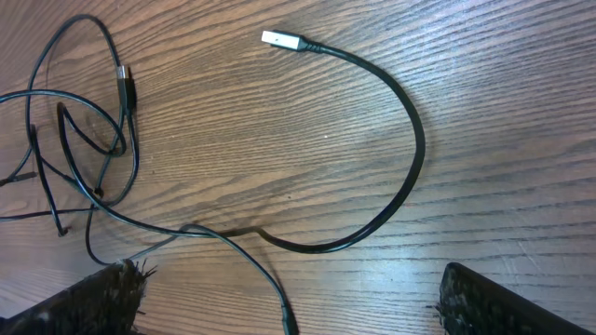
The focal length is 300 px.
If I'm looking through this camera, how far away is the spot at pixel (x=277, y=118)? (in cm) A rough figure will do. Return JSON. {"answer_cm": 23}
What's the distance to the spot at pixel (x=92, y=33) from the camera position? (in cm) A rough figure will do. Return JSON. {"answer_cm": 31}
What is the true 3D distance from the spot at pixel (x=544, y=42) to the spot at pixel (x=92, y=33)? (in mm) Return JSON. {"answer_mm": 381}
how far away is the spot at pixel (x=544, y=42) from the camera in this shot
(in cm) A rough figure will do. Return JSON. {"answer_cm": 15}
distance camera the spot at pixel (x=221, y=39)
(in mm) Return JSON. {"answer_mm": 241}
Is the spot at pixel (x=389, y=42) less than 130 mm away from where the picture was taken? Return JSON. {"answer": false}
